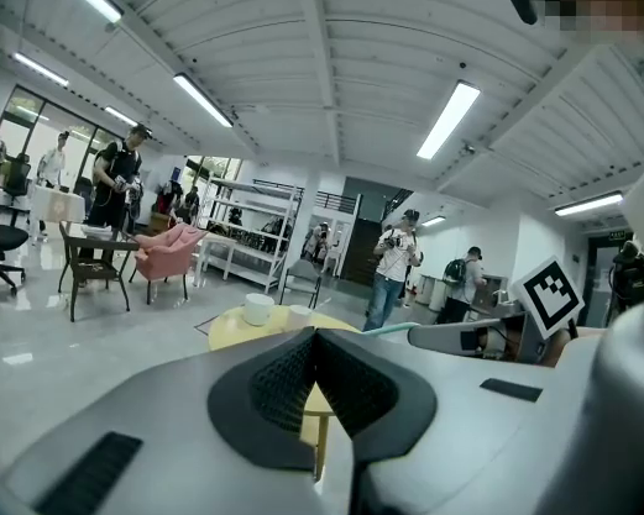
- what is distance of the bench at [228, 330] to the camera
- 1.8 feet
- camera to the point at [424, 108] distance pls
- 5.6 feet
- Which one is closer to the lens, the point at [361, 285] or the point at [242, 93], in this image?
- The point at [242, 93]
